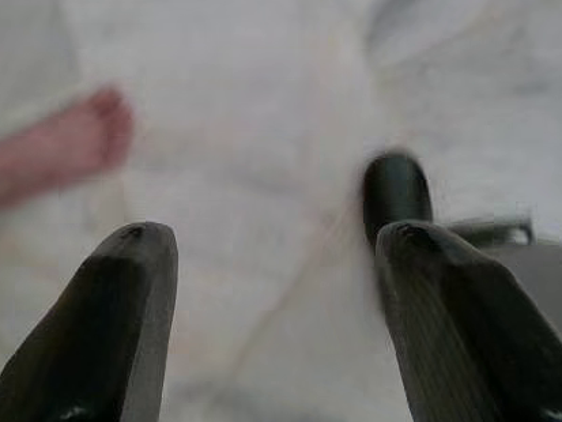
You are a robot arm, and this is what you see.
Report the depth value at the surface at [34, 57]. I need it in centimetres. About 70.7 cm
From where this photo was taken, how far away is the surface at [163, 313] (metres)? About 0.089 m
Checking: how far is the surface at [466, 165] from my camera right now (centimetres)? About 62.8 cm
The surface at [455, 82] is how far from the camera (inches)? About 24.8 in
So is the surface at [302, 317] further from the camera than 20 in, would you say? Yes
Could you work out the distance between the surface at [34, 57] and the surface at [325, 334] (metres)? About 0.513 m
